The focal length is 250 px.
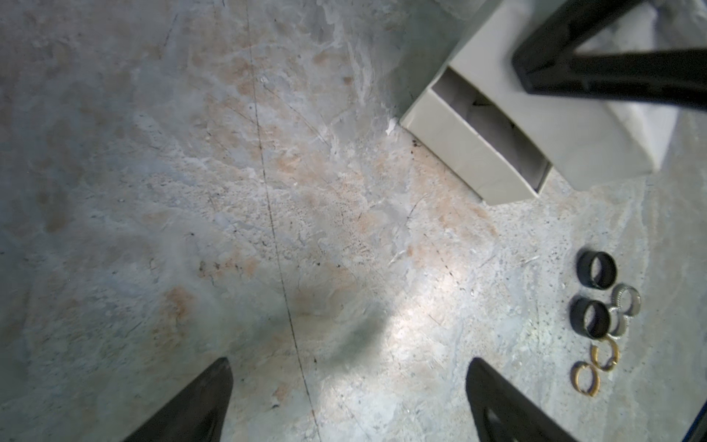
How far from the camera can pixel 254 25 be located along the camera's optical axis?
4.92 inches

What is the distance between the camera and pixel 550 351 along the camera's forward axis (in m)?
0.153

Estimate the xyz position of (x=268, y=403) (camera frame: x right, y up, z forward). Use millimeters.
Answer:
(-38, -80, 119)

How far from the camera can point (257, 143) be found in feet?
0.403

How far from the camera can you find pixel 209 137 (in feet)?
0.389

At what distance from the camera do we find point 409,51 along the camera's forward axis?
0.463 ft

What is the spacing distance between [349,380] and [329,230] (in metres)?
0.073

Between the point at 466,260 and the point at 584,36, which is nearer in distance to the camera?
the point at 584,36

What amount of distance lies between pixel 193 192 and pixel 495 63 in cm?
13.5

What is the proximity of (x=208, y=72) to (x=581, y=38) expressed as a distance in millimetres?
143

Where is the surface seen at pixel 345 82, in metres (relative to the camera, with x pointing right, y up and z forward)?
(-0.002, 0.072, 0.133)

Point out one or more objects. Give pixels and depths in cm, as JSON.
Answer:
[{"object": "lid", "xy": [555, 126], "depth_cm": 9.2}]

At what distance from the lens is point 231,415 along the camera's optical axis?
11.6 cm

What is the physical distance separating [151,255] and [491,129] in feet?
0.543

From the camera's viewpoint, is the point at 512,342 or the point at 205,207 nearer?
the point at 205,207

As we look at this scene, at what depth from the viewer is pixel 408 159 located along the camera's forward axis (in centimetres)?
13.8

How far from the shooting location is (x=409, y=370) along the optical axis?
134 millimetres

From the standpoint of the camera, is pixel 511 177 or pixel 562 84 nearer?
pixel 562 84
